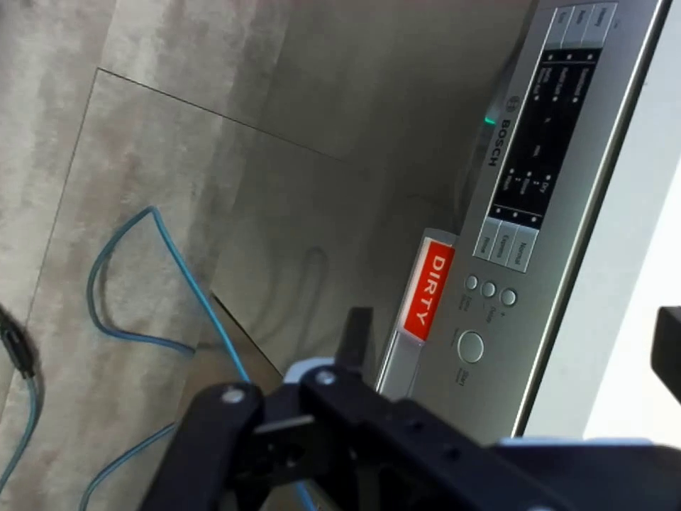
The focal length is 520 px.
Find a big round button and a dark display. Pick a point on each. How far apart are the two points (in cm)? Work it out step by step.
Big round button: pixel (469, 346), depth ≈ 35.6 cm
Dark display: pixel (555, 98), depth ≈ 34.6 cm
Difference across the image ≈ 17.6 cm
Depth difference = 35.6 − 34.6 = 1.0 cm
Total distance = √(difference across the image² + depth difference²) = √(17.6² + 1.0²) = 17.6 cm
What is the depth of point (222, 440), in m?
0.093
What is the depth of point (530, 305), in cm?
32.7
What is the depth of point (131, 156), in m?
0.847
